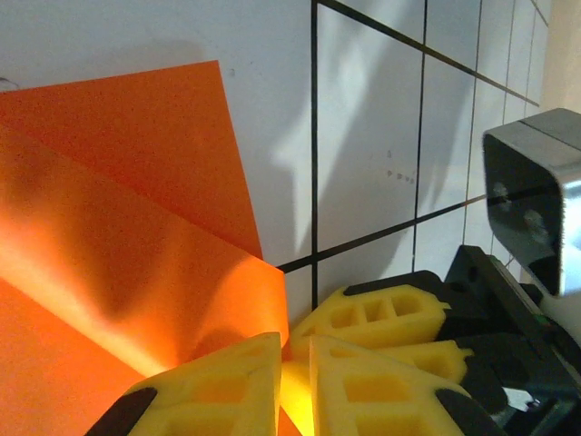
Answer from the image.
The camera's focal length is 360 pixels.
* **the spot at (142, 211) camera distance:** 9 centimeters.
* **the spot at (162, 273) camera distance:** 9 centimeters.
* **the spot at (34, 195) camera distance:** 7 centimeters.
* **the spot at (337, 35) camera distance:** 14 centimeters.
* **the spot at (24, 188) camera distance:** 7 centimeters.
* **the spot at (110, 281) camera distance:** 8 centimeters.
